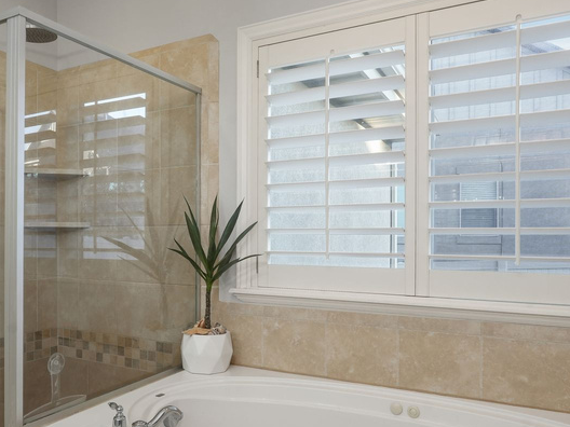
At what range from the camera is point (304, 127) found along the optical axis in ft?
7.21

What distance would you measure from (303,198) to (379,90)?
0.52 m

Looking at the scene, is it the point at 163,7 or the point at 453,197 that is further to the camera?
the point at 163,7

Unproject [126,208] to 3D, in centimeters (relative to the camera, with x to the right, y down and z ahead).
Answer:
(-62, -2, 192)

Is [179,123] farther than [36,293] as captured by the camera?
Yes

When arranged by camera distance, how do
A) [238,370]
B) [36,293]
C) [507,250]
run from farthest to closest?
[238,370], [507,250], [36,293]

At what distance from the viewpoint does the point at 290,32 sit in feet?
7.29

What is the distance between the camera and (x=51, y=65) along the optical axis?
1.59 meters

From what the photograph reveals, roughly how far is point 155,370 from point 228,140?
3.50ft

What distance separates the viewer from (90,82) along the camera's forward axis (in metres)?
1.76

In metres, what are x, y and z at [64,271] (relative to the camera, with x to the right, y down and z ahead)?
(-0.75, 0.20, 1.63)

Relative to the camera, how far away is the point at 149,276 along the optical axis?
204 centimetres

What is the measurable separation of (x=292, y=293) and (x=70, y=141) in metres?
1.05

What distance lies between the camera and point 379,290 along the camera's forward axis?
2.00m

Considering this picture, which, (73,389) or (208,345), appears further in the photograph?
(208,345)

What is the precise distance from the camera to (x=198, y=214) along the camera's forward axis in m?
2.32

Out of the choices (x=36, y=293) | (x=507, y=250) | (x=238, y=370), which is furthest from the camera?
(x=238, y=370)

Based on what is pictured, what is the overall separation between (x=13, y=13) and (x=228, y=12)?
1.07 meters

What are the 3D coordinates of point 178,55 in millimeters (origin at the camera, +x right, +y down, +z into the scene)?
(-520, -754, 2430)

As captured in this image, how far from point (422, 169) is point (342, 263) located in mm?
476

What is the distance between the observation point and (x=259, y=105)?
2.26 metres

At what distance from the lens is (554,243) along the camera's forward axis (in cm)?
177

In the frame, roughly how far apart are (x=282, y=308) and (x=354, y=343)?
0.34 meters
